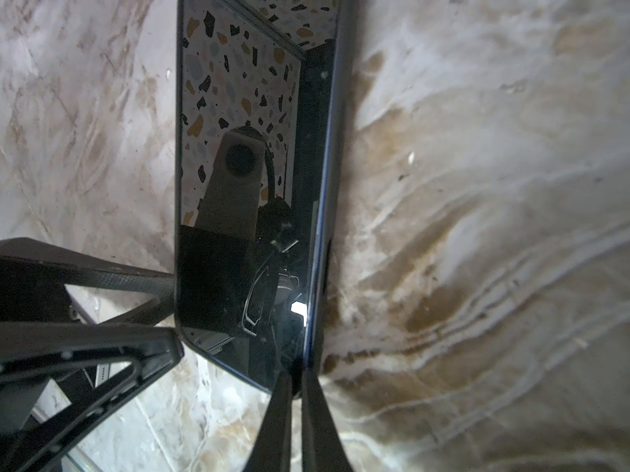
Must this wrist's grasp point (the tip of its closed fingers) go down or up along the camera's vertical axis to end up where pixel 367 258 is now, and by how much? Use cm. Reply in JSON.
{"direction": "up", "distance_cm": 4.3}

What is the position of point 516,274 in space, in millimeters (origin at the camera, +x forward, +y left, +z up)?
(76, -54, -10)

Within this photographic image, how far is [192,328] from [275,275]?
0.05 meters

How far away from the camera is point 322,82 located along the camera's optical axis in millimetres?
88

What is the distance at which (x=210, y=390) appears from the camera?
0.13 m

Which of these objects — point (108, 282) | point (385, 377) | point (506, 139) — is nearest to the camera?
point (506, 139)

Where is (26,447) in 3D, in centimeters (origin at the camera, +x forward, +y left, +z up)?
(8.4, 9.8, -6.8)

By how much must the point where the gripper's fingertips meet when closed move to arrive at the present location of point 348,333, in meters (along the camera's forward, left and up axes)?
(0.004, -0.019, 0.016)

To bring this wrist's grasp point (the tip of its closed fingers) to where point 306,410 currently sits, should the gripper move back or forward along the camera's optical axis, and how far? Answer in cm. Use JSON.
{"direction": "back", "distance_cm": 1.9}

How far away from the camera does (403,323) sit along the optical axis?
9.0cm

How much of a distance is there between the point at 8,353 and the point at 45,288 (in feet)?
0.18

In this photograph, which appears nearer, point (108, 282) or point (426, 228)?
point (426, 228)

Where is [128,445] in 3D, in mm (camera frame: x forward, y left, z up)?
(178, 131, -138)

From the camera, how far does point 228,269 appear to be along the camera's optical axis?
109 mm

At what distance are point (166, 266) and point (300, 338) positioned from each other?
86 mm

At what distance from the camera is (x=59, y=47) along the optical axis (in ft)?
0.51

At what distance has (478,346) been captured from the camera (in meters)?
0.08

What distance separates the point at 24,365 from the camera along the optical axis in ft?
0.24

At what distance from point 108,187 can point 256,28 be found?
12.5 centimetres

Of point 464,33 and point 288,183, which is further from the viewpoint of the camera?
point 288,183

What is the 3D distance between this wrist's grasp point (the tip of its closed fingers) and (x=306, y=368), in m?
0.007

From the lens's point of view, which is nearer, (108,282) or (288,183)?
(288,183)

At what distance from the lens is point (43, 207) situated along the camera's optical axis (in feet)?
0.62

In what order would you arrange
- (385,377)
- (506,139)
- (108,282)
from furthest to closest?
(108,282)
(385,377)
(506,139)

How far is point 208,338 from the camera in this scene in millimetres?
116

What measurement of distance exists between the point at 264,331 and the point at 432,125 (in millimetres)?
89
